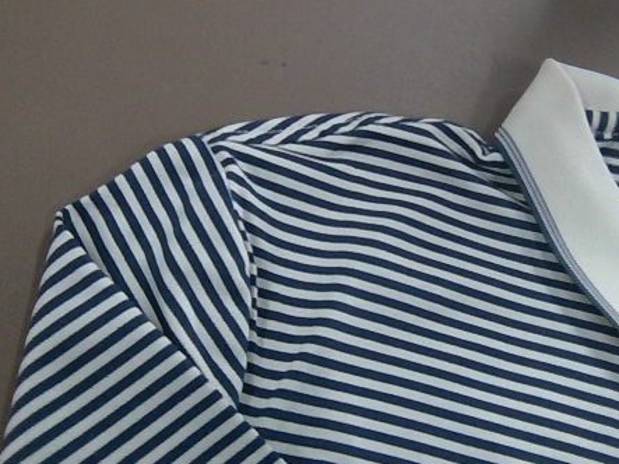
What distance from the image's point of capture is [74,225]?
208mm

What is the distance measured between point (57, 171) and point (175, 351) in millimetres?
75

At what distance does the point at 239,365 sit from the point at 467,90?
147 millimetres

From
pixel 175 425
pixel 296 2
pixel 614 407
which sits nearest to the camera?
pixel 175 425

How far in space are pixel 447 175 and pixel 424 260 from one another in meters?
0.04

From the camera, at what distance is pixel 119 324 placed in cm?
19.6

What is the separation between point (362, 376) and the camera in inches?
8.31

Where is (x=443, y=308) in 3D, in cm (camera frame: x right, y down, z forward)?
(4.7, 2.7, 22.5)

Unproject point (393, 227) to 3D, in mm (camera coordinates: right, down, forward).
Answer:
(30, -2, 231)

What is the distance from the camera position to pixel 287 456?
0.646ft

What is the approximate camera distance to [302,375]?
0.21 meters

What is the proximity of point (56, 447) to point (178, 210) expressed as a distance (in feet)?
0.26

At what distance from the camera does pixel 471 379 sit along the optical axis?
0.22m

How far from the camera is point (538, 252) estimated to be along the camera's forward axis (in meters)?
0.24

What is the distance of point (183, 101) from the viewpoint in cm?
23.8

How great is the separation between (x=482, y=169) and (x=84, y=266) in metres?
0.15

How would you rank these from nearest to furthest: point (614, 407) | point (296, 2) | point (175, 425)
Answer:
point (175, 425)
point (614, 407)
point (296, 2)

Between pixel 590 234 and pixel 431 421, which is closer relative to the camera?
pixel 431 421

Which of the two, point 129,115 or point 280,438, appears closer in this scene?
point 280,438

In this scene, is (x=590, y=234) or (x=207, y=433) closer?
(x=207, y=433)

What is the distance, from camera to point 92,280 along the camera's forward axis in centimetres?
20.0

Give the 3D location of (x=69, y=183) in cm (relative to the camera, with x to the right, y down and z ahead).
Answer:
(-8.0, -1.6, 21.9)

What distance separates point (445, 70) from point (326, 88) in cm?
5.2
